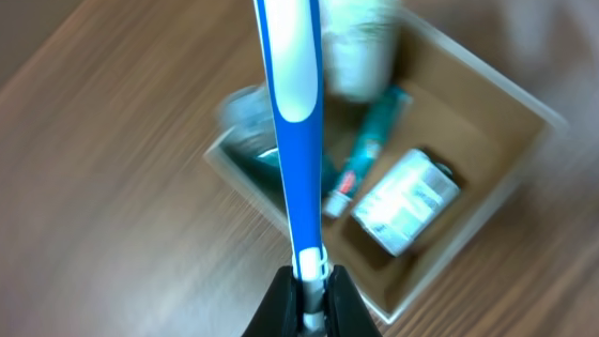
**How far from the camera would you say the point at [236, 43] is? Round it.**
41 centimetres.

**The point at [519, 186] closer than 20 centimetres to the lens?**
No.

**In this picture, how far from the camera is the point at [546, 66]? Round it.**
33 centimetres.

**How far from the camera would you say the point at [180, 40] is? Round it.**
43 centimetres.

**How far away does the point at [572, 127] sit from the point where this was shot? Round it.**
32 centimetres.

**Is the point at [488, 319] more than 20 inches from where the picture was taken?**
No.

